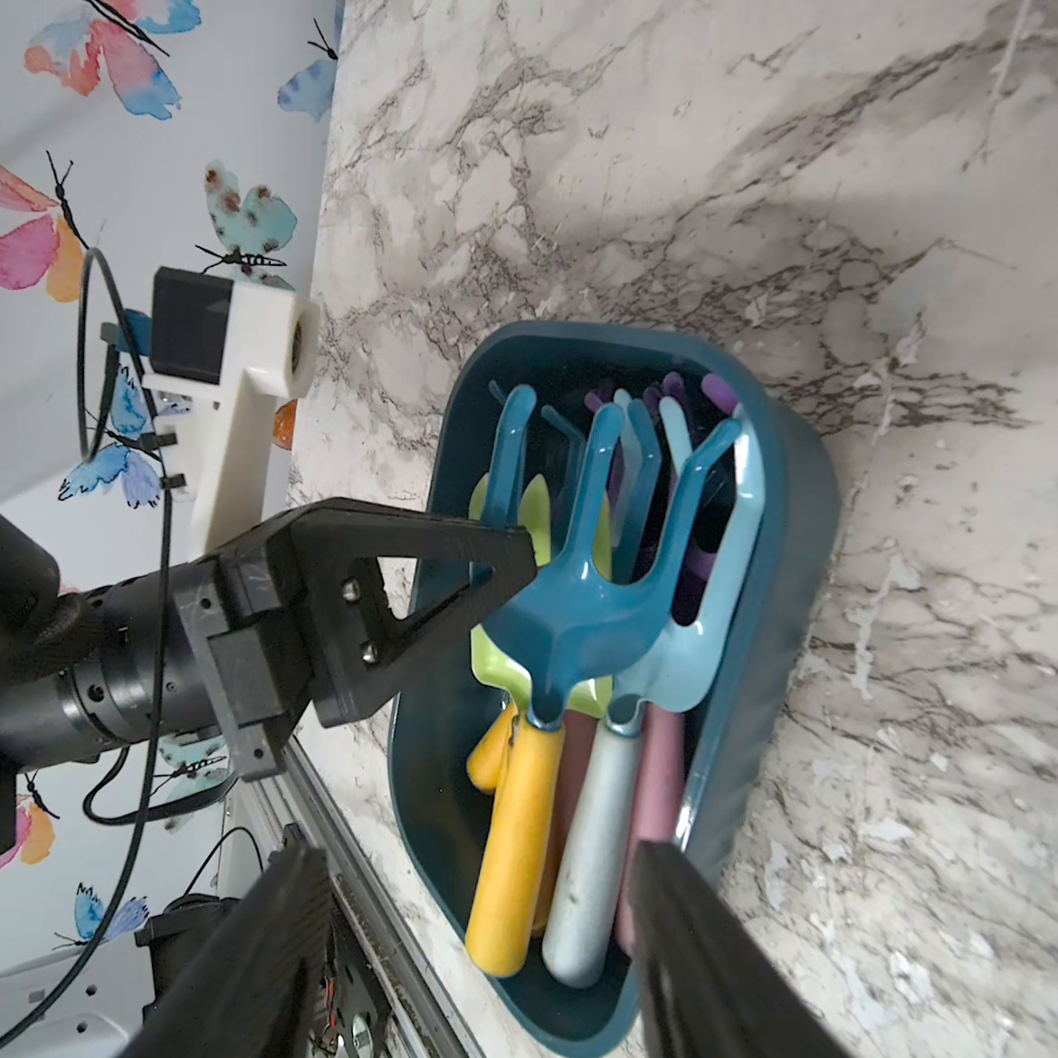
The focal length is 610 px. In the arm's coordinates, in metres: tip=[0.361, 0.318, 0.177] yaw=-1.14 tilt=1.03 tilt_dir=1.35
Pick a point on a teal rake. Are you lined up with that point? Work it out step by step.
Teal rake: pixel (563, 612)
Spot straight below the gripper: (876, 739)
Error right in the image ≈ -0.064 m
Error up in the image ≈ 0.038 m
Image right, in the arm's axes = (cos(yaw), sin(yaw)) = (cos(-1.14), sin(-1.14)) = (0.418, -0.909)
Image up, in the arm's axes = (-sin(yaw), cos(yaw)) = (0.909, 0.418)
Move = error right × image right + error up × image up = -0.064 × (0.418, -0.909) + 0.038 × (0.909, 0.418) = (0.008, 0.074) m
New position = tip + move = (0.361, 0.318) + (0.008, 0.074) = (0.369, 0.392) m
Distance to move = √(0.008² + 0.074²) = 0.074 m
Lined up (within 0.02 m)? 0.074 ≥ 0.02, so no
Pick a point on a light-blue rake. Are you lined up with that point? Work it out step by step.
Light-blue rake: pixel (707, 625)
Spot straight below the gripper: (876, 739)
Error right in the image ≈ -0.034 m
Error up in the image ≈ 0.034 m
Image right, in the arm's axes = (cos(yaw), sin(yaw)) = (cos(-1.14), sin(-1.14)) = (0.418, -0.909)
Image up, in the arm's axes = (-sin(yaw), cos(yaw)) = (0.909, 0.418)
Move = error right × image right + error up × image up = -0.034 × (0.418, -0.909) + 0.034 × (0.909, 0.418) = (0.017, 0.045) m
New position = tip + move = (0.361, 0.318) + (0.017, 0.045) = (0.378, 0.363) m
Distance to move = √(0.017² + 0.045²) = 0.048 m
Lined up (within 0.02 m)? 0.048 ≥ 0.02, so no
